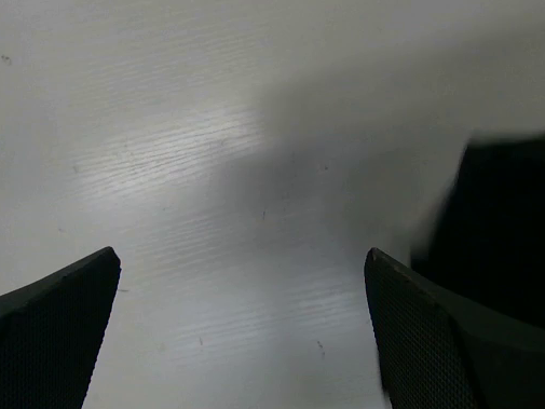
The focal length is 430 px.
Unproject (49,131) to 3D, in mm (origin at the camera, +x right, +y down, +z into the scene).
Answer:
(-148, -49, 274)

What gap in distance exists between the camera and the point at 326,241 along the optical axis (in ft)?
0.94

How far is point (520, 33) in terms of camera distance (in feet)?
0.87

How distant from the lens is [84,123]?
273 mm

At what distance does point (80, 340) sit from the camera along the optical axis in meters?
0.11

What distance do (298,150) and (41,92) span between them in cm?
17.2

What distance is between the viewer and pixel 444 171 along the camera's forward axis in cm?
27.9

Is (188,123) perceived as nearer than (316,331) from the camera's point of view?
Yes

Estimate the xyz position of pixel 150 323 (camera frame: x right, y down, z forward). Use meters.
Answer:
(-0.087, 0.084, 0.297)

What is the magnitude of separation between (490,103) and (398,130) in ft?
0.20

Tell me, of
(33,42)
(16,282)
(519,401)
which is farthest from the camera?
(16,282)

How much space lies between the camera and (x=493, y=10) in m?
0.26

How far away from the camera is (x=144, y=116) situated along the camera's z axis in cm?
27.3

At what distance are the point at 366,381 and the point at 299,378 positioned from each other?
4.8cm

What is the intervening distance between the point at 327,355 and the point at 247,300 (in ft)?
0.23

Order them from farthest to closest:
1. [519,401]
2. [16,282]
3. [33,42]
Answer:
[16,282], [33,42], [519,401]

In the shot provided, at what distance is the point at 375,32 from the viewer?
0.26m

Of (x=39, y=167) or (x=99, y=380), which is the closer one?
(x=39, y=167)

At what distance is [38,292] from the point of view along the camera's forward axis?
0.10 m

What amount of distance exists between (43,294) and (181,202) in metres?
0.19

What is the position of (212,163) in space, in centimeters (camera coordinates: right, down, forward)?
(-4.0, -2.7, 27.8)

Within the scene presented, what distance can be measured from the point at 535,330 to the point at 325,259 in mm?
209

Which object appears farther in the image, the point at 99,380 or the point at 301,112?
the point at 99,380
